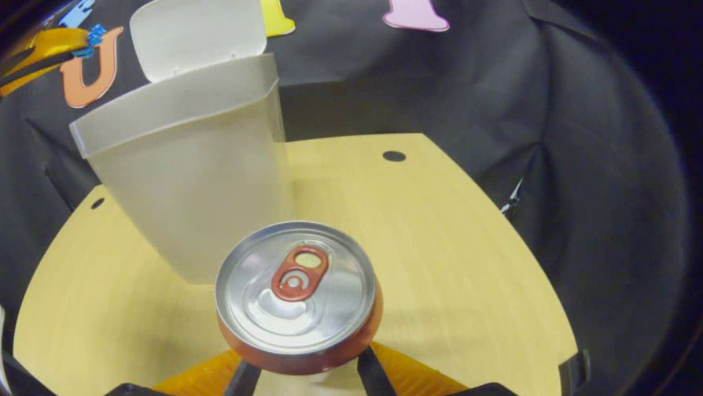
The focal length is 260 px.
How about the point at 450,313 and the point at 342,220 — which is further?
the point at 342,220

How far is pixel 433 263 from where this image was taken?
0.337 meters

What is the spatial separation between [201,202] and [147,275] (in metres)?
0.235

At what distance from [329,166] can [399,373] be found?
499 mm

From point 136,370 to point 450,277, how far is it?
0.467 metres

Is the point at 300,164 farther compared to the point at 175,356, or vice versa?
the point at 300,164

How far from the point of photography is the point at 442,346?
0.232 m

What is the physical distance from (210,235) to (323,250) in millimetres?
205

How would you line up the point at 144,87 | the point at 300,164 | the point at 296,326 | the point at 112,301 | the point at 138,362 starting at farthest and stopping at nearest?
the point at 300,164
the point at 112,301
the point at 138,362
the point at 144,87
the point at 296,326

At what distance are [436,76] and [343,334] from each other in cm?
69.3

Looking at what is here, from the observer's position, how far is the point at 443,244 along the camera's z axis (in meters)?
0.366

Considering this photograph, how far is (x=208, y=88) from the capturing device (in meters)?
0.158

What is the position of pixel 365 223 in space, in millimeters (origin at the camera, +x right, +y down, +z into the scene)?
(22, 46, 403)

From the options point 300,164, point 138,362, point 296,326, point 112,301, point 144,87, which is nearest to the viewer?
point 296,326

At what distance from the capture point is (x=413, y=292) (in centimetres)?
29.7

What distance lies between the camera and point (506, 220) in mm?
409

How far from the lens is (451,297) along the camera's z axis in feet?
0.948

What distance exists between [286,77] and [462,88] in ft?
1.514

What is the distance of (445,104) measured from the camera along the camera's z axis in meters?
0.628

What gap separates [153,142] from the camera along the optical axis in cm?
16.8

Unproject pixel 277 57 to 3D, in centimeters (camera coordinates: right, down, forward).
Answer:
(-15.5, -39.8, 50.6)

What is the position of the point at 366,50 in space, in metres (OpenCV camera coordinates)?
(0.055, -0.413, 0.515)

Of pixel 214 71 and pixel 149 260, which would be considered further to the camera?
pixel 149 260
